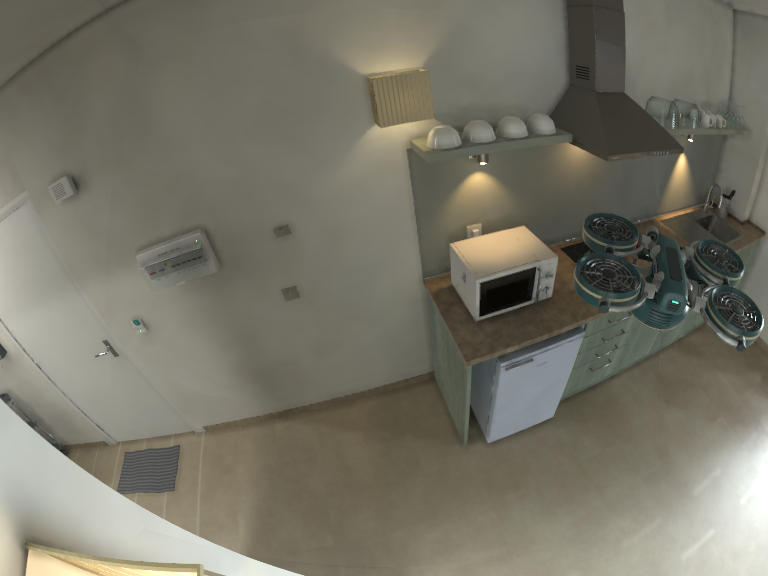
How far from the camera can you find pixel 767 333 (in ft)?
5.888

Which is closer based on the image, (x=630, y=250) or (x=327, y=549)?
(x=630, y=250)

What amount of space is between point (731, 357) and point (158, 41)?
4246 millimetres

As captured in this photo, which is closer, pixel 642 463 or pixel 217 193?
pixel 217 193

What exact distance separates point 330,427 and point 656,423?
2284 mm

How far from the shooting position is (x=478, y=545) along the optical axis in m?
1.534

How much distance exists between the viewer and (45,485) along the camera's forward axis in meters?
0.114

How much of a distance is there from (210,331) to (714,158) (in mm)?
3942

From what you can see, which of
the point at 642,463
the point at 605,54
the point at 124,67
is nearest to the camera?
the point at 124,67

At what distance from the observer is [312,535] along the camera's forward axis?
1.706m

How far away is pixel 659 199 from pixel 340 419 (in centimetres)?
282.4

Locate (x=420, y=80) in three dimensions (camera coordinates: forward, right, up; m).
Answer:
(1.204, 0.141, 0.800)

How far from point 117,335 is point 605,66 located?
2961mm

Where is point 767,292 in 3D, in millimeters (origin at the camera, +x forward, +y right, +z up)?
(1764, 3306, -39)

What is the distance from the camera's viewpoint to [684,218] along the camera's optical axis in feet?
6.661

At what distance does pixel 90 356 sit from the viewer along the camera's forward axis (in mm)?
1738

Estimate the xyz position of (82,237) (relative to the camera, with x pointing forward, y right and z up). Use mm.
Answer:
(1310, -1505, 252)

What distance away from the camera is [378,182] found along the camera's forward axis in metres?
1.560

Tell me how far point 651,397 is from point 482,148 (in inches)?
83.85

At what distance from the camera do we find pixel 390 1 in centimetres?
108.3

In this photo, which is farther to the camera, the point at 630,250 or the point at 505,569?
the point at 505,569

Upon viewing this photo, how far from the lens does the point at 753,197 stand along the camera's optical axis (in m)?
1.716

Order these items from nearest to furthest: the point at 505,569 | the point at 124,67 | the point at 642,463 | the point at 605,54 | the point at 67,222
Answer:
1. the point at 124,67
2. the point at 605,54
3. the point at 67,222
4. the point at 505,569
5. the point at 642,463
